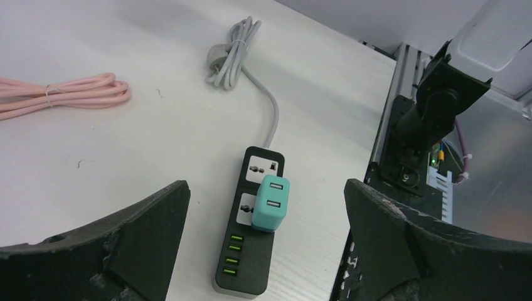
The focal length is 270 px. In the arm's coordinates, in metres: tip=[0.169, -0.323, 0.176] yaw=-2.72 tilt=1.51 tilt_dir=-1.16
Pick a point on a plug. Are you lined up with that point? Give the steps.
Plug: at (274, 189)
Going straight down, the gripper lands at: (237, 253)
Error right in the image ≈ 0.025 m
Error up in the image ≈ 0.044 m
Image right, in the arm's axes = (cos(yaw), sin(yaw)) = (cos(-2.72), sin(-2.72)) = (-0.912, -0.409)
Image up, in the arm's axes = (-sin(yaw), cos(yaw)) = (0.409, -0.912)
Move = error right * image right + error up * image up = 0.025 * (-0.912, -0.409) + 0.044 * (0.409, -0.912) = (-0.005, -0.050) m
New position = tip + move = (0.169, -0.323) + (-0.005, -0.050) = (0.164, -0.373) m
Length of the move = sqrt((-0.005)^2 + (-0.050)^2) = 0.050 m
Lined up (within 0.02 m)? 0.050 >= 0.02, so no
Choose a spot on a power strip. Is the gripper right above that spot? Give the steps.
Power strip: at (243, 269)
Going straight down, the gripper lands at: (237, 253)
Error right in the image ≈ 0.006 m
Error up in the image ≈ -0.015 m
Image right, in the arm's axes = (cos(yaw), sin(yaw)) = (cos(-2.72), sin(-2.72)) = (-0.912, -0.409)
Image up, in the arm's axes = (-sin(yaw), cos(yaw)) = (0.409, -0.912)
Move = error right * image right + error up * image up = 0.006 * (-0.912, -0.409) + (-0.015) * (0.409, -0.912) = (-0.012, 0.011) m
New position = tip + move = (0.169, -0.323) + (-0.012, 0.011) = (0.157, -0.312) m
Length of the move = sqrt((-0.012)^2 + 0.011^2) = 0.016 m
Lined up (within 0.02 m)? 0.016 < 0.02, so yes
